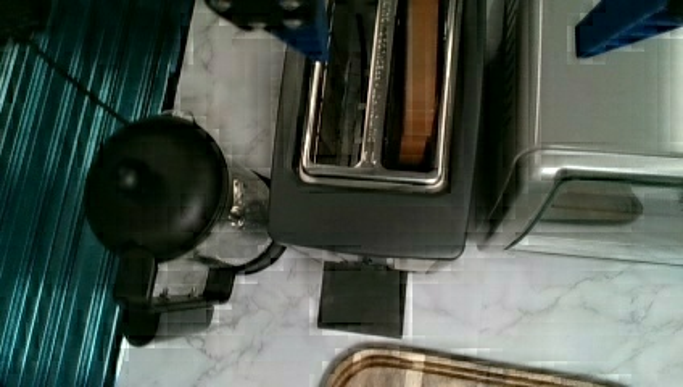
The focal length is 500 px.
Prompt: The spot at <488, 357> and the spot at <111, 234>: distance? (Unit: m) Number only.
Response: 0.339

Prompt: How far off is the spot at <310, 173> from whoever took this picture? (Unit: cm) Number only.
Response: 32.9

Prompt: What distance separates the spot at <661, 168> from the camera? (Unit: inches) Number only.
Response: 10.7

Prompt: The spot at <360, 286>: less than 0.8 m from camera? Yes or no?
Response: yes

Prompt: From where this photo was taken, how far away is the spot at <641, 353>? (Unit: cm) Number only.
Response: 44.8

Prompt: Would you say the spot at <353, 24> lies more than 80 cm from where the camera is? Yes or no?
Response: no

